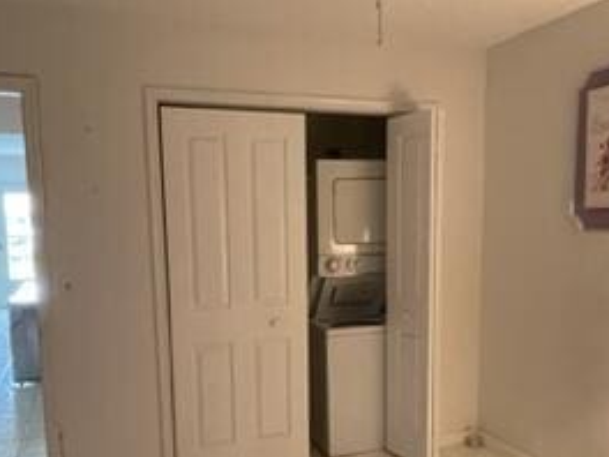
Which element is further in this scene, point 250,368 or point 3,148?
point 3,148

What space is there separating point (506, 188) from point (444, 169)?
354 mm

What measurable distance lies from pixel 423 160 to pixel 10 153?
22.7 ft

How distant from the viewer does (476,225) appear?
3.71 m

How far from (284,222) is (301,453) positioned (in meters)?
1.29

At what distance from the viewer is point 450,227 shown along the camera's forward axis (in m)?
3.67

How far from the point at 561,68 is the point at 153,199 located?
2.05 metres

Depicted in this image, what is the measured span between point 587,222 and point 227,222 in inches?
68.0

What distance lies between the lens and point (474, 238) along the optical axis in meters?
3.71

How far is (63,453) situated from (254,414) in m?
0.97

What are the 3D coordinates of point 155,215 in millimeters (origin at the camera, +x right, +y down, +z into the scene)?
(-713, -43, 3150)

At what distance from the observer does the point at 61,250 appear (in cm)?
298

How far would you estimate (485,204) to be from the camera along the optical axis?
369 centimetres

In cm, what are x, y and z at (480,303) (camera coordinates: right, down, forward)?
(104, 46, 373)

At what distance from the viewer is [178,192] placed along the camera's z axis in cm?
321

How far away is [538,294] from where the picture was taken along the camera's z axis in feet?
10.7

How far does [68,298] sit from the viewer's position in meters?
3.00

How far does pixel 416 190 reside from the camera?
11.1ft

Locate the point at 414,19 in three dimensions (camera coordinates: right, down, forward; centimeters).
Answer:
(53, -98, 321)

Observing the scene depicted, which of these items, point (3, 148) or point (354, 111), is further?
point (3, 148)
